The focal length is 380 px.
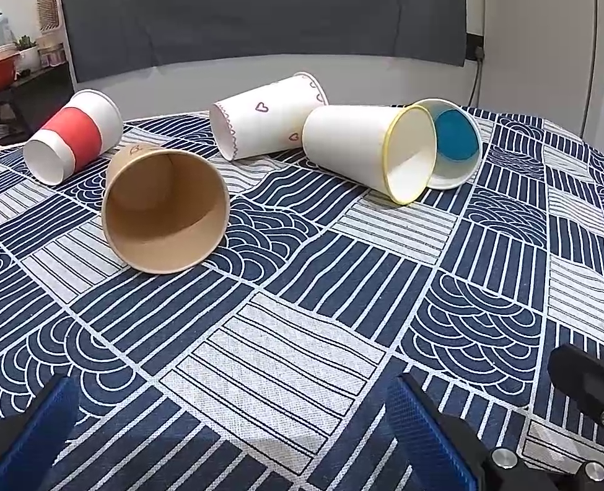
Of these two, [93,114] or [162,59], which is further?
[162,59]

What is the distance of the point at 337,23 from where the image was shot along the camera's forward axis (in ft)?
3.034

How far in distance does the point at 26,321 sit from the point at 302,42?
0.989 meters

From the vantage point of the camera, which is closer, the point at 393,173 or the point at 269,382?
the point at 269,382

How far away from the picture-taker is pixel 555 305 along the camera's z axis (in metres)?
0.196

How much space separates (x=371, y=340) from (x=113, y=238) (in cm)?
14.0

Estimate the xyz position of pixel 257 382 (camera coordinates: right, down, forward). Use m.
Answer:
(-0.017, 0.057, 0.151)

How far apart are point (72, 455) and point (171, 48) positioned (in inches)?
40.06

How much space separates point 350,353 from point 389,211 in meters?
0.135

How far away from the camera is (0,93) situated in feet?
1.868

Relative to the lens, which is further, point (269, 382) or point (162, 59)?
point (162, 59)

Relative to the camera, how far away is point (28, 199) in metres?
0.280

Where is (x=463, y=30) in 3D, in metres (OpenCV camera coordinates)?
(0.531, -0.662, 0.977)

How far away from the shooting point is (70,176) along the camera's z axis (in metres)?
0.316

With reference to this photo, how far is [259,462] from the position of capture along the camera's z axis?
0.121m

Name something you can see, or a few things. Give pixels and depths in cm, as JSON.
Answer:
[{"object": "heart-print cup", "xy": [266, 115], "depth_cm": 30.2}, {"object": "yellow-rimmed white cup", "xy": [371, 149], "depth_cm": 25.0}, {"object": "round table", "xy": [293, 362], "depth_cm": 16.0}, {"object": "red-banded cup", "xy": [74, 136], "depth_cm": 29.4}, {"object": "brown cup", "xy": [163, 214], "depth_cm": 24.5}]

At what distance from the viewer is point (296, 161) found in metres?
0.335

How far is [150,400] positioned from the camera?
0.138 m
